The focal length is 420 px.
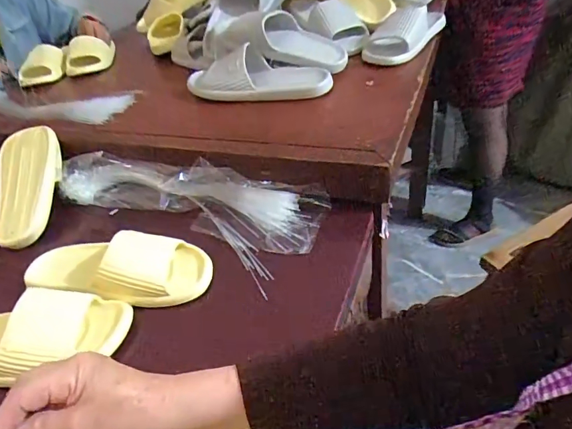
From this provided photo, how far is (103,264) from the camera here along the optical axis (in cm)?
51.4

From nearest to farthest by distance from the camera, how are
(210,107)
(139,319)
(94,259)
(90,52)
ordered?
(139,319) < (94,259) < (210,107) < (90,52)

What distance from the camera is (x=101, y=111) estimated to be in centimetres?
85.4

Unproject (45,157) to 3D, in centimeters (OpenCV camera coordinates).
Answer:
(-41.1, -9.8, 71.7)

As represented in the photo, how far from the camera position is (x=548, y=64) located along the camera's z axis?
49.66 inches

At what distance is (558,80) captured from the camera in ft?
4.299

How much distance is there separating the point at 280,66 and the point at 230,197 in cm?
32.1

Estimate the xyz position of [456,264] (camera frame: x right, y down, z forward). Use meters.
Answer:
(0.641, 0.189, 1.578)

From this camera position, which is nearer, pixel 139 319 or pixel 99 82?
pixel 139 319

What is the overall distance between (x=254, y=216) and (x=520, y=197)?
132.9 centimetres

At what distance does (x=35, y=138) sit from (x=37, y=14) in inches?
31.87

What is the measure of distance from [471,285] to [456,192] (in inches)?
16.11

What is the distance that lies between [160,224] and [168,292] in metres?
0.163

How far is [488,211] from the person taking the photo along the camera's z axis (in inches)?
61.61

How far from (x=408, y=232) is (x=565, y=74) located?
0.701 metres

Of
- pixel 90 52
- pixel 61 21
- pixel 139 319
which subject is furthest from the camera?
pixel 61 21

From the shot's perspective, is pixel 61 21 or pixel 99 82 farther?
pixel 61 21

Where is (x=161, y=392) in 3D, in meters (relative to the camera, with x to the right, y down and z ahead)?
(-0.091, 0.130, 0.307)

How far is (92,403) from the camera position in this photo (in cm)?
28.6

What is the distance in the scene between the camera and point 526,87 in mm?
1302

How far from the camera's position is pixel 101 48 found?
1036 millimetres

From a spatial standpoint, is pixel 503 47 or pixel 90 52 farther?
pixel 503 47

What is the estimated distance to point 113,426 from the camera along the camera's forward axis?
0.286 metres
